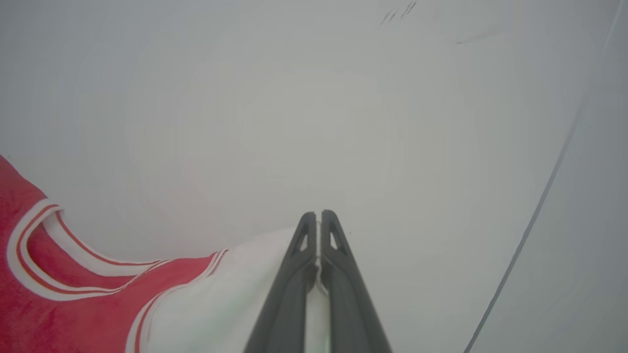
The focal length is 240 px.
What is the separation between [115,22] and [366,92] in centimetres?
39.4

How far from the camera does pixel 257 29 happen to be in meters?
0.35

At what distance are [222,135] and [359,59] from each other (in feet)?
0.76

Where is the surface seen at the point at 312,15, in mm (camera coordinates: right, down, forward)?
(0, -228, 339)

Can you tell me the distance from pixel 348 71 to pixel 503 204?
0.30 metres

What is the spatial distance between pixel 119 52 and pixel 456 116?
0.51 meters

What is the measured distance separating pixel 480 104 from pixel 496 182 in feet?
0.38

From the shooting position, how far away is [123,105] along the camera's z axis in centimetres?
37.2

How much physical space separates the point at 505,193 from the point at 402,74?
0.747ft

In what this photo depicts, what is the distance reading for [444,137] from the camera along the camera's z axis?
0.35 metres

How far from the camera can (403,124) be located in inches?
13.96

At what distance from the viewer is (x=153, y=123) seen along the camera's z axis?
37.4cm

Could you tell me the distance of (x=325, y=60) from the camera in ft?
1.15

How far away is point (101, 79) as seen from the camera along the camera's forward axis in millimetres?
365

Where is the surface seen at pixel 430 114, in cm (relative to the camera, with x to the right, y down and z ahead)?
(17.0, -8.8, 34.9)

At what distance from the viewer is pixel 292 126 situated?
365 millimetres

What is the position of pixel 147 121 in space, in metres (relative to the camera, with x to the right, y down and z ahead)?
(-0.258, -0.085, 0.374)

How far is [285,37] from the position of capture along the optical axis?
348 millimetres
